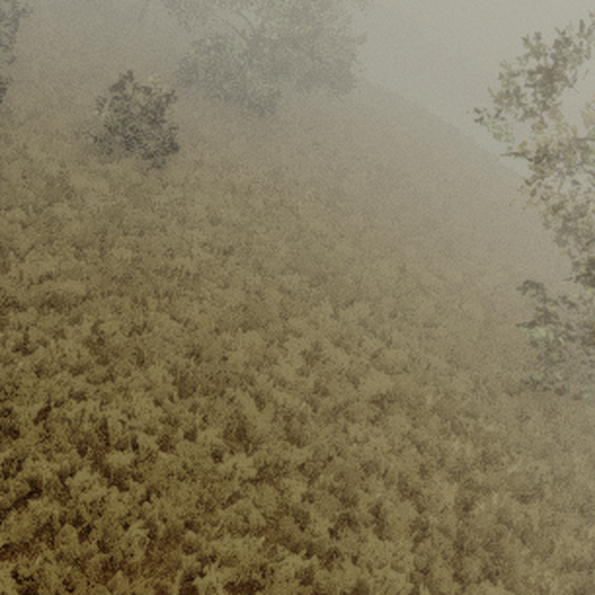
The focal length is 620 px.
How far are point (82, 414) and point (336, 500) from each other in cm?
441

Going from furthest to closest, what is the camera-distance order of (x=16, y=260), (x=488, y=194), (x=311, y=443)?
(x=488, y=194) > (x=16, y=260) > (x=311, y=443)

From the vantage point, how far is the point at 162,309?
46.4 ft

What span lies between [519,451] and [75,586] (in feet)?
28.9

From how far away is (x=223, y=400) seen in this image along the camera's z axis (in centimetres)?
1216

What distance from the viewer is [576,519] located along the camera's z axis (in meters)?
12.3

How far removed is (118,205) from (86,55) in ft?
51.9

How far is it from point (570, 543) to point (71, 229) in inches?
465

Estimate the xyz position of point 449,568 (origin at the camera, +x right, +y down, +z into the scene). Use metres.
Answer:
(2.38, 4.11, 10.97)

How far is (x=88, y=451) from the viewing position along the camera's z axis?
10180 millimetres

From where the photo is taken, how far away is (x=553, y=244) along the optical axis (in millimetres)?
27477

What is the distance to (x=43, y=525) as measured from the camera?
905cm

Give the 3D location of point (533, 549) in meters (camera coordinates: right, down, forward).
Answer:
(4.07, 4.18, 12.02)

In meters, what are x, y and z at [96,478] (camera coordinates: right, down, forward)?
(-2.91, 2.50, 9.60)

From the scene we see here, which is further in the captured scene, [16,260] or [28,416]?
[16,260]

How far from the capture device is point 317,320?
51.3 ft

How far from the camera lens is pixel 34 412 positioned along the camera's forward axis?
32.8ft

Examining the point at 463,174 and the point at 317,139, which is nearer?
the point at 317,139

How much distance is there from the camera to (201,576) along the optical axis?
9.48 metres

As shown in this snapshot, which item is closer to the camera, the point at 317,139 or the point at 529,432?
the point at 529,432

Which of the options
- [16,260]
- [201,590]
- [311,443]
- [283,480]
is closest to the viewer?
[201,590]

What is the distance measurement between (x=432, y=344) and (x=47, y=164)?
11.3 m

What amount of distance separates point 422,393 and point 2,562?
920 centimetres
